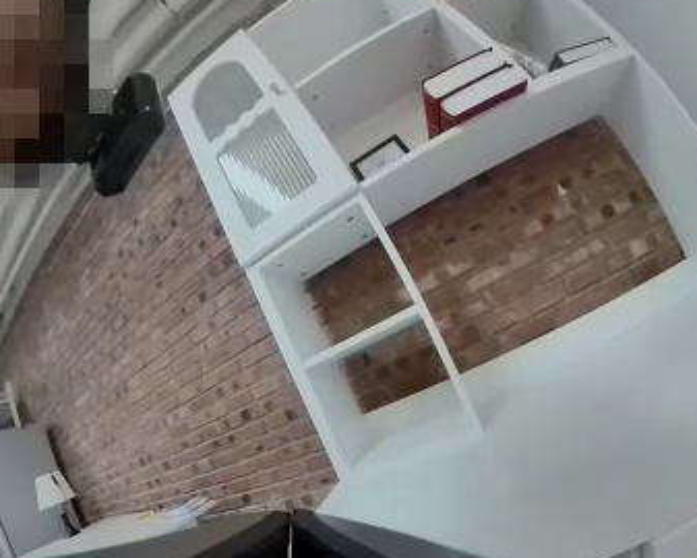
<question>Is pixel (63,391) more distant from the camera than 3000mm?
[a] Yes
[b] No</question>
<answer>b</answer>
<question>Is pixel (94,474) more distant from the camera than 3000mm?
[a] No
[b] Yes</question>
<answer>a</answer>
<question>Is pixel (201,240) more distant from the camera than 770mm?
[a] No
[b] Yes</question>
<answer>b</answer>
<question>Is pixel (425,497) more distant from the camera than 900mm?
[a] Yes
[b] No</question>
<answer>b</answer>
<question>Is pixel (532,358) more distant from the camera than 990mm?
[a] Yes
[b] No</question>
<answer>b</answer>
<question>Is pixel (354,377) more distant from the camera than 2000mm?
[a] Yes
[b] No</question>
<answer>b</answer>
